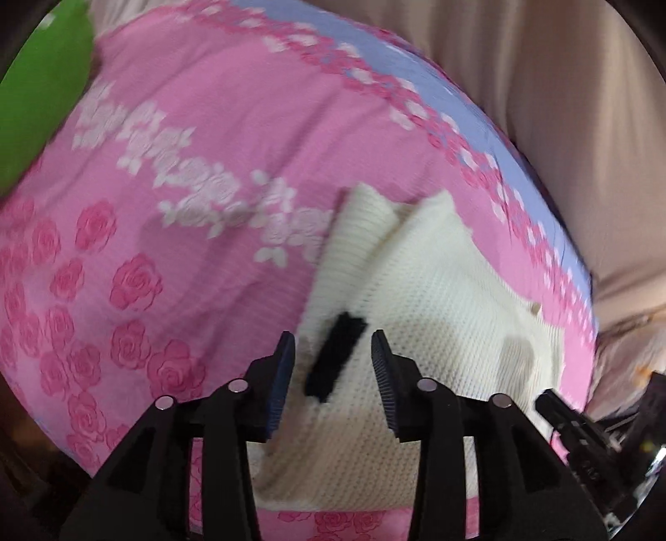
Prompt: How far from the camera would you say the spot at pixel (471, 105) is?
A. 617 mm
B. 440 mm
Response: B

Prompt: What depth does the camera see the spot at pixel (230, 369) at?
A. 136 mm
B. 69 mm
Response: A

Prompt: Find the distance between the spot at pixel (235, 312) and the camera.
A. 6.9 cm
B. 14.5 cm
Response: B

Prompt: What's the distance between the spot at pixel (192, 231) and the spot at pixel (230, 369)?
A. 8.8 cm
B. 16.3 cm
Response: A

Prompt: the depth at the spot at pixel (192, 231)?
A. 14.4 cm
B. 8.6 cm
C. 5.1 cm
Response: A

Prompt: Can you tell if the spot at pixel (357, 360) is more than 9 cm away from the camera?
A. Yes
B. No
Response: A

